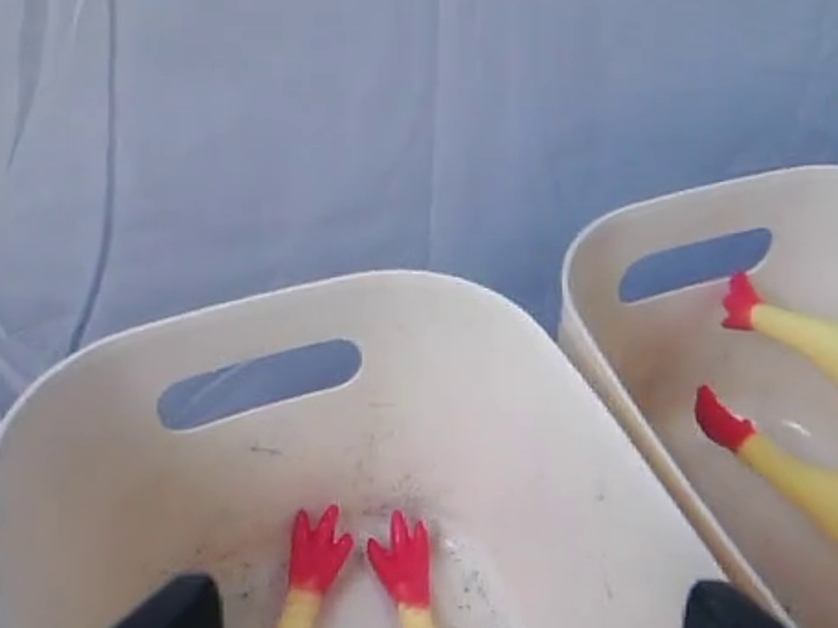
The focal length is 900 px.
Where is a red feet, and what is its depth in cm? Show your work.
Pixel: (401, 568)
Opposite edges: (398, 511), (398, 603)
Span in pixels = 603 - 511 = 92 px
True span ≈ 4.2 cm
Depth = focal length * true span / span in pixels = 900 * 4.2 / 92 = 41.1 cm
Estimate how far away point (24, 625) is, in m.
0.235
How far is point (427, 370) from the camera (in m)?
0.348
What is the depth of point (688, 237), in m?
0.370
